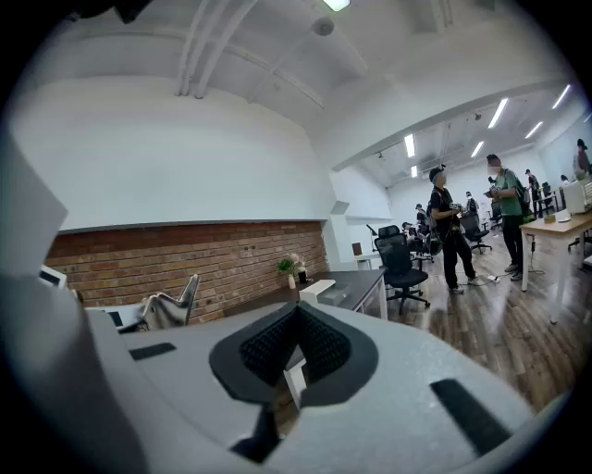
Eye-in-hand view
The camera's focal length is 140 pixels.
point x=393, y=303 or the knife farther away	knife not found
the small potted plant range from camera	48.9 inches
camera range to point x=215, y=268	38.9 inches
the white box near x=314, y=287 z distance from camera	36.6 inches
the brick wall near x=184, y=259 or point x=383, y=281 in front	the brick wall near x=184, y=259
